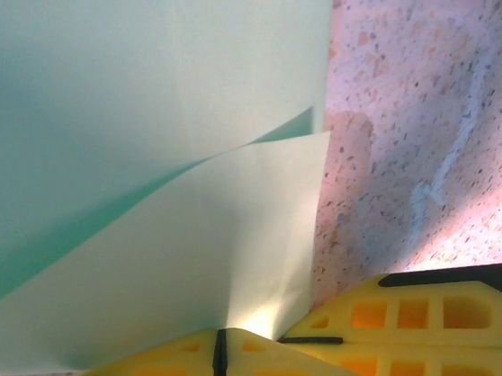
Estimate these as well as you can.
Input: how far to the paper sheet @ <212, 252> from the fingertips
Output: 0.032 metres
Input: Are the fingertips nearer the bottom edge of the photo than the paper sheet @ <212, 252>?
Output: yes
